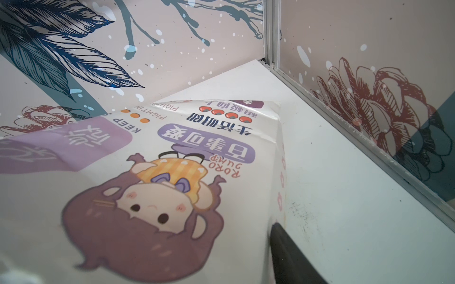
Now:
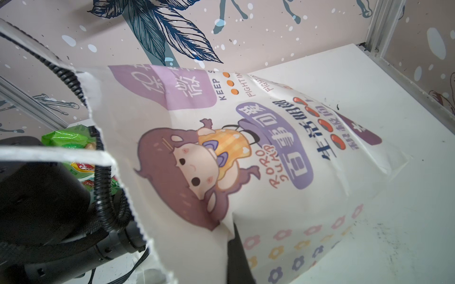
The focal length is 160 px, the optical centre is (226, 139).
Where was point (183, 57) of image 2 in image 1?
[94, 86]
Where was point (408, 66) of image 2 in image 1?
[294, 73]
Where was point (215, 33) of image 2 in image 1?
[128, 58]
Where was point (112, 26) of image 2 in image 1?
out of view
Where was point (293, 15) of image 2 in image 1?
[201, 39]
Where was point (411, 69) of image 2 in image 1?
[296, 75]
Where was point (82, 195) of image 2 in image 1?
moved
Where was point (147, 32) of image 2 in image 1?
[35, 63]
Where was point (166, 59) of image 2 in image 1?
[72, 91]
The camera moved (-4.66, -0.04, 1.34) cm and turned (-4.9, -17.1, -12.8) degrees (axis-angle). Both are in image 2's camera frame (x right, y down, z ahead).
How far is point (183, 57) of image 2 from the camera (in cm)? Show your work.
Match in image 1: (94, 86)
Lens distortion: small
Without the rotation = (94, 86) rotated by (4.9, 17.1, 12.8) degrees = (170, 60)
Disparity in x = 170 - 183 = -13 px
Pixels from centre = 170 - 226 = -56 px
Depth = (focal length * move right - pixels from centre * move ahead) / disparity = (160 * (-4.66) - (-56) * 1.34) / (-13) = (-745.6 - (-75.04)) / (-13) = -670.56 / (-13) = 51.6 cm
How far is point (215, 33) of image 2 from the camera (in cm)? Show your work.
Match in image 1: (128, 58)
Lens distortion: small, but non-square pixels can throw off triangulation
Estimated depth ≈ 46.1 cm
